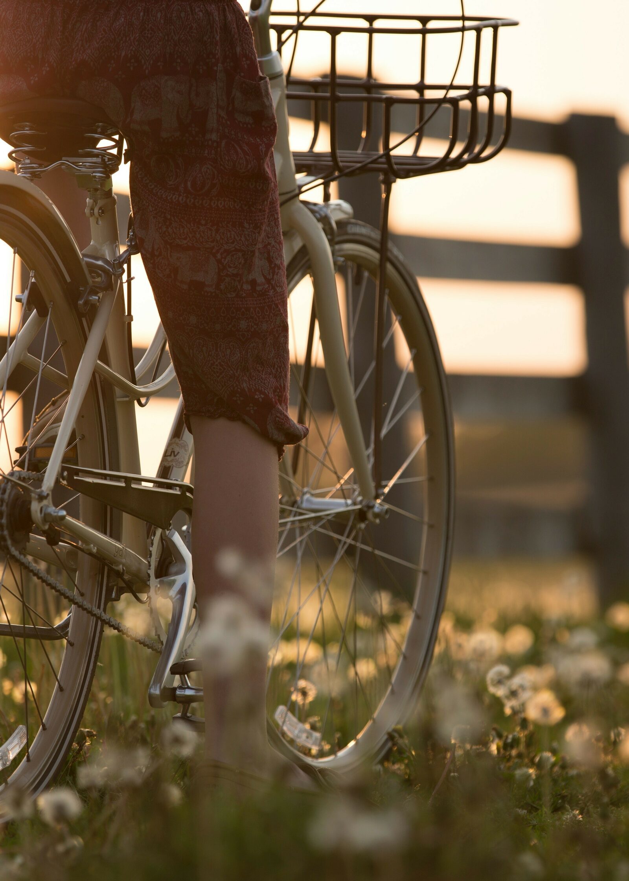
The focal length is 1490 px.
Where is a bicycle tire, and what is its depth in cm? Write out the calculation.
Pixel: (434, 545)
Edges: (351, 770), (395, 250)
Apparent span = √((395 − 351)² + (770 − 250)²) = 522 px
Physical span ≈ 63.9 cm
Distance from the camera = focal length × physical span / apparent span = 1490 × 63.9 / 522 = 182.4 cm
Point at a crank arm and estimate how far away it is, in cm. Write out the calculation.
Pixel: (177, 621)
Edges: (163, 706), (180, 536)
Apparent span = √((180 − 163)² + (706 − 536)²) = 171 px
Physical span ≈ 15.6 cm
Distance from the camera = focal length × physical span / apparent span = 1490 × 15.6 / 171 = 135.9 cm
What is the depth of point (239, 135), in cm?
124.1
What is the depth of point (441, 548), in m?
1.851
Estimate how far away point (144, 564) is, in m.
1.409
